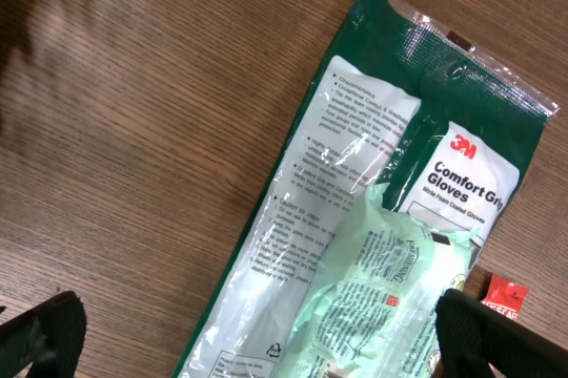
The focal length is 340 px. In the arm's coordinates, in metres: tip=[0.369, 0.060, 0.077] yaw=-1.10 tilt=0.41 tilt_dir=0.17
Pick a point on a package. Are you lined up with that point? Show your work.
Package: pixel (391, 263)
Going straight down, the gripper lands at: (240, 242)
Offset right in the picture ~ 0.064 m
Offset up in the picture ~ -0.001 m
Picture right, in the arm's axes = (cos(yaw), sin(yaw)) = (cos(-1.10), sin(-1.10)) = (0.454, -0.891)
Picture up, in the arm's axes = (-sin(yaw), cos(yaw)) = (0.891, 0.454)
Move = offset right * picture right + offset up * picture up = 0.064 * (0.454, -0.891) + (-0.001) * (0.891, 0.454) = (0.028, -0.057) m
New position = tip + move = (0.369, 0.060) + (0.028, -0.057) = (0.397, 0.003) m
Distance to move = sqrt(0.028**2 + (-0.057)**2) = 0.064 m
Lined up (within 0.02 m)? 0.064 >= 0.02, so no
